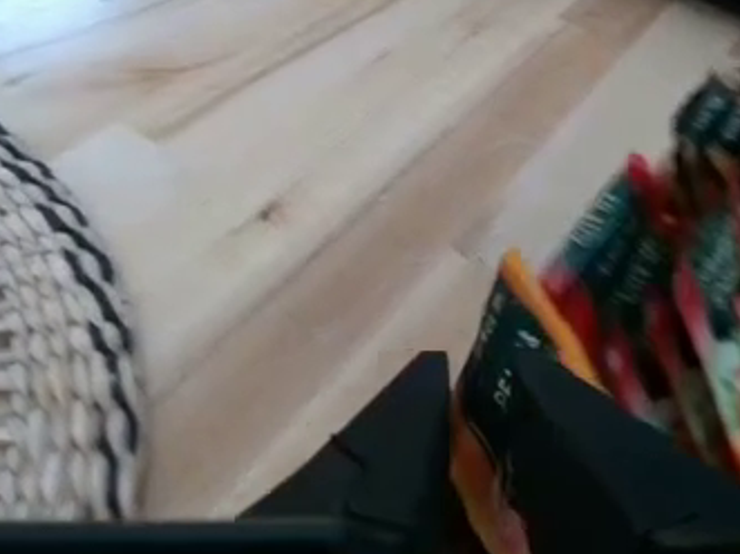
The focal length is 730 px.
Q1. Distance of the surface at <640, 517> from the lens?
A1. Roughly 59 millimetres.

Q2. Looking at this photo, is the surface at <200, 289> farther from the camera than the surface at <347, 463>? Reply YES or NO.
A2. YES.

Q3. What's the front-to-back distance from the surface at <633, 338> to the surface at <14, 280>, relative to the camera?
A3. Roughly 61 millimetres.

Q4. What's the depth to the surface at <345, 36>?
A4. Roughly 344 millimetres.

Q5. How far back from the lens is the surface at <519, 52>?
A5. Roughly 358 millimetres.

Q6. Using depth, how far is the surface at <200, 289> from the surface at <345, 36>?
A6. Roughly 170 millimetres.

